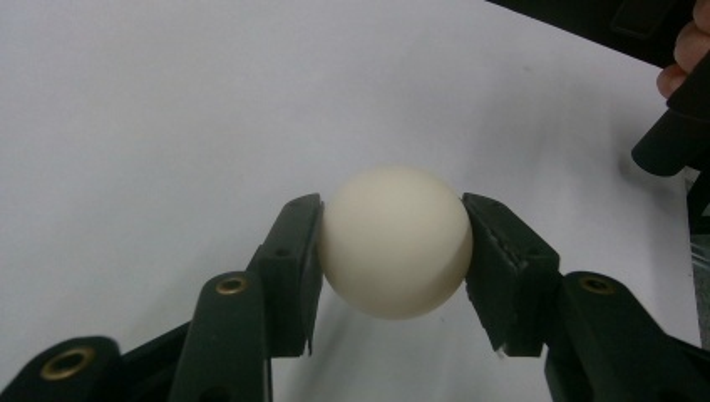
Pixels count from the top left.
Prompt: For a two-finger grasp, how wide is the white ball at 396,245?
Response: 3 cm

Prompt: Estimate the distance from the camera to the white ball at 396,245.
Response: 7 cm

